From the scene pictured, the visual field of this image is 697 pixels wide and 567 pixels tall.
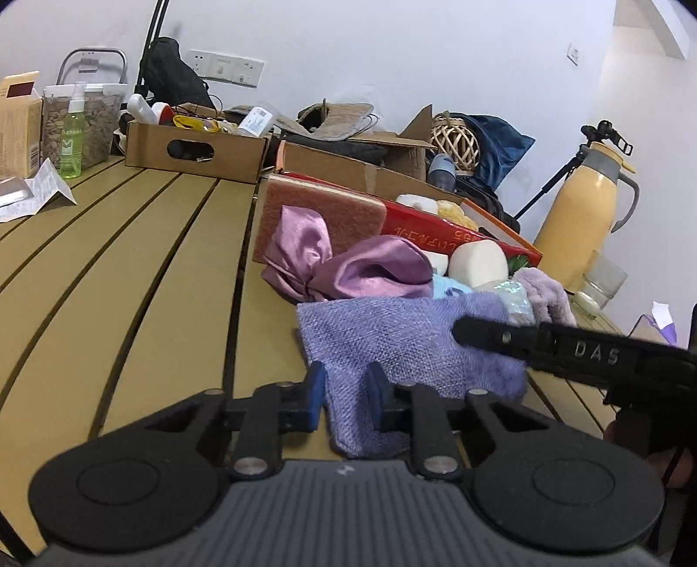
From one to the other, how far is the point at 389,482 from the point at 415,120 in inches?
35.96

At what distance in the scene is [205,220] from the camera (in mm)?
300

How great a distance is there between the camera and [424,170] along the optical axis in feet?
2.397

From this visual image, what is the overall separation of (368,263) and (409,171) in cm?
59.0

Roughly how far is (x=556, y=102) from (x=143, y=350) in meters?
1.599

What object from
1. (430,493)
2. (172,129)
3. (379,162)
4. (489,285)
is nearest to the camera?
(430,493)

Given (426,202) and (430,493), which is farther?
(426,202)

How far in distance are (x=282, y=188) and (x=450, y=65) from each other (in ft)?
3.497

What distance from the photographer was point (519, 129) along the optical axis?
1076mm

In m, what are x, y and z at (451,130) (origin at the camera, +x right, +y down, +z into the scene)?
(0.333, -0.515, 0.915)

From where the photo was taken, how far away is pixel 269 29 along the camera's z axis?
748 millimetres

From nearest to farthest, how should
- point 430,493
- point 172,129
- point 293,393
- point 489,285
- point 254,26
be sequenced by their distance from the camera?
point 430,493
point 293,393
point 489,285
point 172,129
point 254,26

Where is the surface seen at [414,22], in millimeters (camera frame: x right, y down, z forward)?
(227, -905, 803)

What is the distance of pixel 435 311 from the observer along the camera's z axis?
0.174m

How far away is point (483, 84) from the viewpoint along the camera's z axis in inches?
37.69

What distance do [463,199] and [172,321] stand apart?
20.12 inches

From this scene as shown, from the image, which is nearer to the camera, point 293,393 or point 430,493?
point 430,493

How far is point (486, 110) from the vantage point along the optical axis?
101.6 centimetres

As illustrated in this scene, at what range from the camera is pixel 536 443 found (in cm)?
5.9

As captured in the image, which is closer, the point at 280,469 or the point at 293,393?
the point at 280,469

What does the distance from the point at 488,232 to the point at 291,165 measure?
31.8 centimetres

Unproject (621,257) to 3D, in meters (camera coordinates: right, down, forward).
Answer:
(1.681, -0.207, 1.456)

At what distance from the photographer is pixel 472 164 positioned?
0.945 meters
